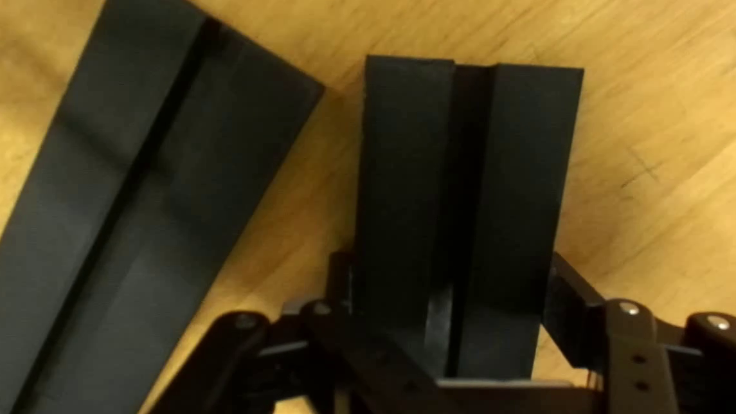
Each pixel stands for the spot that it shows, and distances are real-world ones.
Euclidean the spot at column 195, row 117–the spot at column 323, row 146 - 1.6 inches
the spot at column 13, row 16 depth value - 5.6 inches
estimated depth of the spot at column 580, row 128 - 6.2 inches
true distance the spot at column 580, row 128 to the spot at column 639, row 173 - 1.1 inches
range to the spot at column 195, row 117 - 5.7 inches
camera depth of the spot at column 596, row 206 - 6.5 inches
